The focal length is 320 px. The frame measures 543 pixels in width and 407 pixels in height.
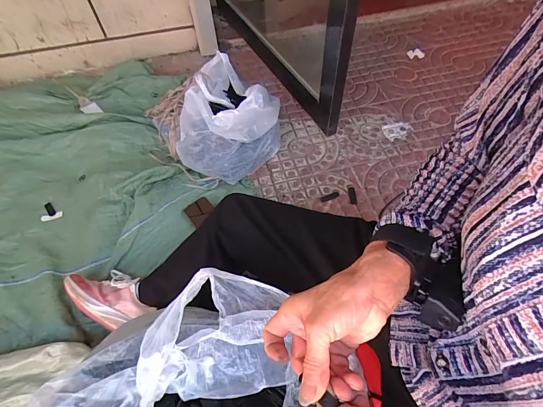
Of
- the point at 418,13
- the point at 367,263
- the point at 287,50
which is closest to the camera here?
the point at 367,263

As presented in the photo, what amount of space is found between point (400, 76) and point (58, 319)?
144.4cm

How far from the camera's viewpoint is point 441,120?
115.1 centimetres

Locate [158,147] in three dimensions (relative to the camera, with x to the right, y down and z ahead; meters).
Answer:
(-0.374, -0.184, 1.048)

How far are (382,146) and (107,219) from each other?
0.89m

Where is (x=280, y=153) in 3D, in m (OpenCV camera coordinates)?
(0.031, -0.165, 1.057)

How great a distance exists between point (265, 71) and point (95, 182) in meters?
0.76

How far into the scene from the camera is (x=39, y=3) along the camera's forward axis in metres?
1.05

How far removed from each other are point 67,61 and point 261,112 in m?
0.90

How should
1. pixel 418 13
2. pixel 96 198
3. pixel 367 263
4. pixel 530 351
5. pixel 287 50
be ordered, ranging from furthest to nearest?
pixel 418 13
pixel 287 50
pixel 96 198
pixel 367 263
pixel 530 351

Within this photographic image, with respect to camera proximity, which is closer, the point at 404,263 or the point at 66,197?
the point at 404,263

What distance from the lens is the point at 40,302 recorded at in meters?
0.77

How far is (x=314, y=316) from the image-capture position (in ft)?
0.85

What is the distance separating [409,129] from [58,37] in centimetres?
131.3

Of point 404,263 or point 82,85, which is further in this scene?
point 82,85

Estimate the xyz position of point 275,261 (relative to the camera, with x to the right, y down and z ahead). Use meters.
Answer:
(0.007, 0.093, 0.511)

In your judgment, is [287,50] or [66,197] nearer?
[66,197]

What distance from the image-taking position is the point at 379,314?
26.4 cm

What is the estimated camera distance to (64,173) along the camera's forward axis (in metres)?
0.99

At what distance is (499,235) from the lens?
198mm

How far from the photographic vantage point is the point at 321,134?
3.637ft

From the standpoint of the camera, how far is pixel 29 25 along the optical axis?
1101 millimetres

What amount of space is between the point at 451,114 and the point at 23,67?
162.6cm
